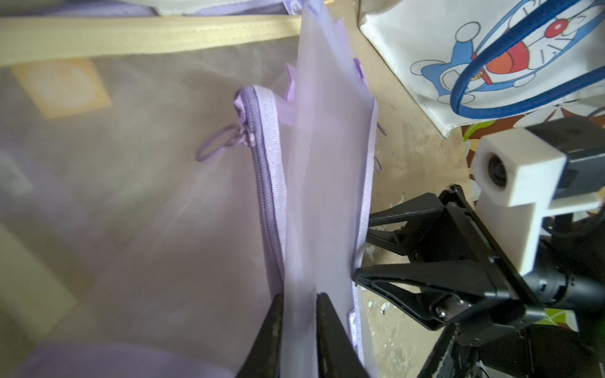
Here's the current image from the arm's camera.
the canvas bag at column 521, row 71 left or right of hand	Right.
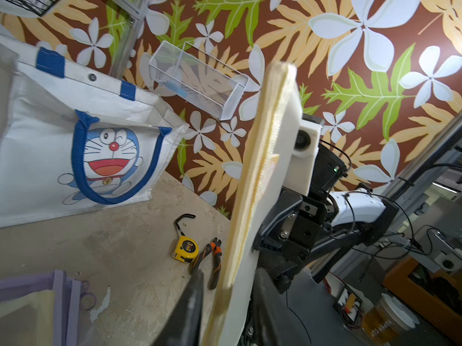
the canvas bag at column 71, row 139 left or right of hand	Left.
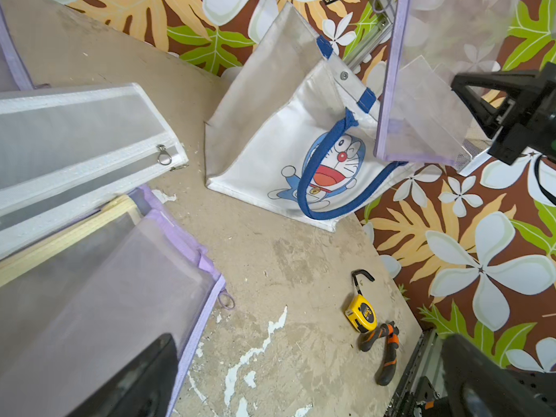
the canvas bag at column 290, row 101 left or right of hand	Left.
